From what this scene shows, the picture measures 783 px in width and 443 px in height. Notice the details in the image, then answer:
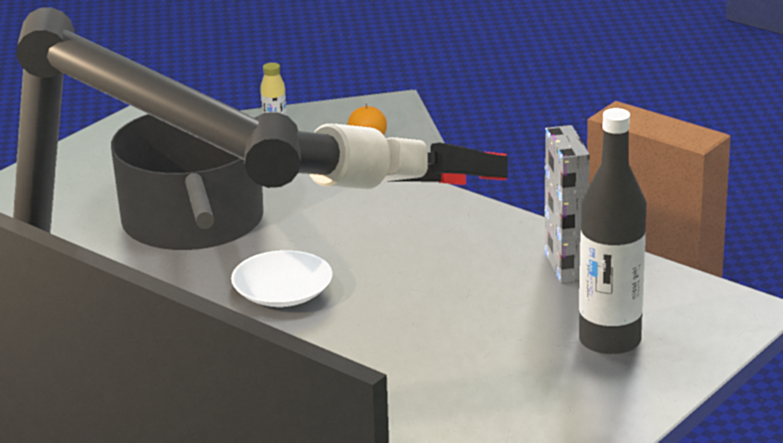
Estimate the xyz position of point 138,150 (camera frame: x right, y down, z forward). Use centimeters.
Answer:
(-34.6, -9.7, 277.9)

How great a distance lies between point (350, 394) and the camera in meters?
1.780

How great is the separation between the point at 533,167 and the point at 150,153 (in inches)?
74.26

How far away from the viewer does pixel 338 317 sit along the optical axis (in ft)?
8.250

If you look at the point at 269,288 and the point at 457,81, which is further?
the point at 457,81

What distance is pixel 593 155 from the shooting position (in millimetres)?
3933

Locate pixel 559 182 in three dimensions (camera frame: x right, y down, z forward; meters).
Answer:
(0.208, -0.049, 2.517)

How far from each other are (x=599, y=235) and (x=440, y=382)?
25.4 centimetres

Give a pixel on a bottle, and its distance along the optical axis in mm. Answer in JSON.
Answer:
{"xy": [612, 247], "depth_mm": 2354}

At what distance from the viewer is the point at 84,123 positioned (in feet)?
15.837

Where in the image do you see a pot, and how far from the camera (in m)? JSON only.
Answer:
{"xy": [173, 197], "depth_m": 2.632}

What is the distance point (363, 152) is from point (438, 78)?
304.7 centimetres

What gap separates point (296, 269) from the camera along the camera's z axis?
102.46 inches

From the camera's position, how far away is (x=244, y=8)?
5.404 m

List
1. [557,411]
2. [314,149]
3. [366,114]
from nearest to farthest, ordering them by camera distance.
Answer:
[314,149] → [557,411] → [366,114]

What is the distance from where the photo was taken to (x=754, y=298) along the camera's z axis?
252.7 centimetres

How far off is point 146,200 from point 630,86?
8.074ft

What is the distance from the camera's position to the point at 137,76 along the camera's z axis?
196.3cm

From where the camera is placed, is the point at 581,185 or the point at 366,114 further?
the point at 366,114
